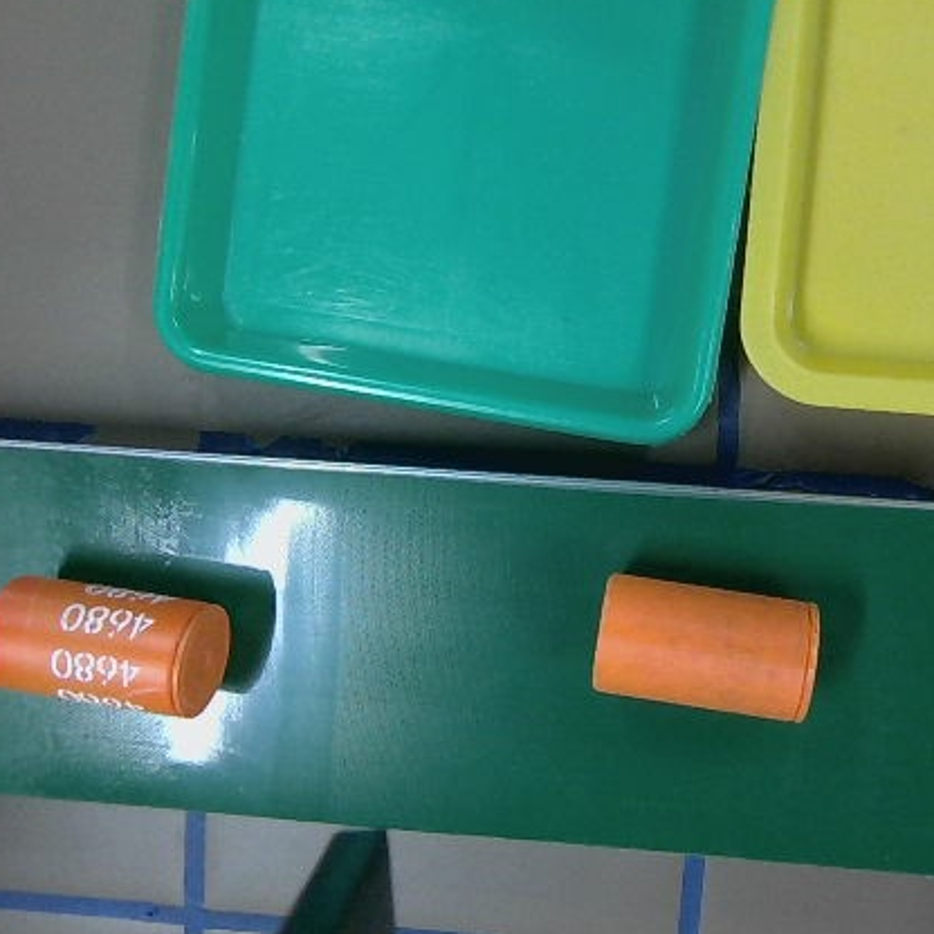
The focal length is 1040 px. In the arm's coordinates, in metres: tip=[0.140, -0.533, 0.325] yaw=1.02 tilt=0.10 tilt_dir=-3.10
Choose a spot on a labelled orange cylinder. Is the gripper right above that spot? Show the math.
Labelled orange cylinder: pixel (688, 645)
Where the gripper would land: (694, 603)
Error right in the image ≈ -0.003 m
Error up in the image ≈ -0.015 m
Image right, in the arm's axes = (cos(yaw), sin(yaw)) = (cos(1.02), sin(1.02)) = (0.523, 0.852)
Image up, in the arm's axes = (-sin(yaw), cos(yaw)) = (-0.852, 0.523)
Move = error right · image right + error up · image up = -0.003 · (0.523, 0.852) + (-0.015) · (-0.852, 0.523) = (0.011, -0.010) m
Target = tip + move = (0.140, -0.533) + (0.011, -0.010) = (0.151, -0.543) m
Distance to move = √(0.011² + (-0.010)²) = 0.015 m
Lined up (within 0.02 m)? 0.015 < 0.02, so yes
